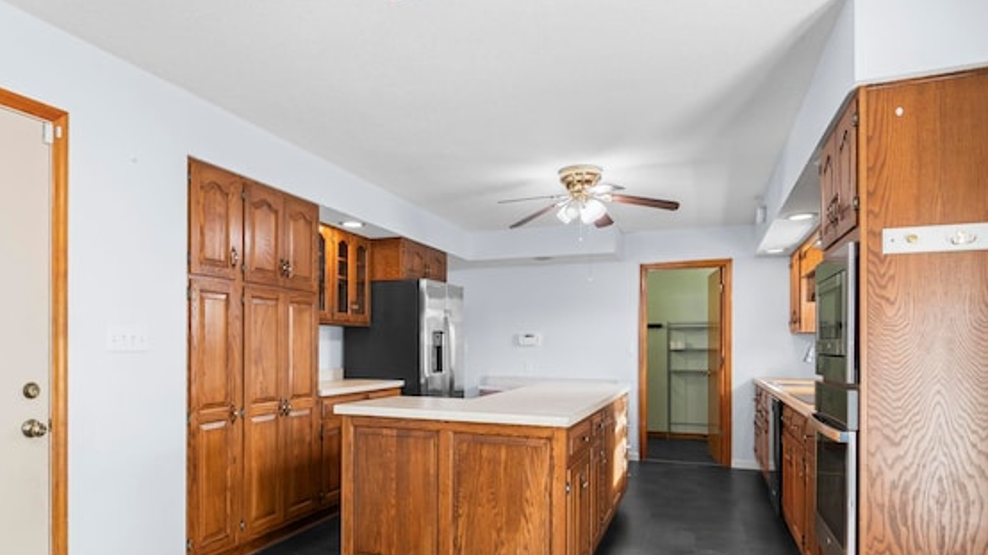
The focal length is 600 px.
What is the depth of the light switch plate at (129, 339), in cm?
271.7
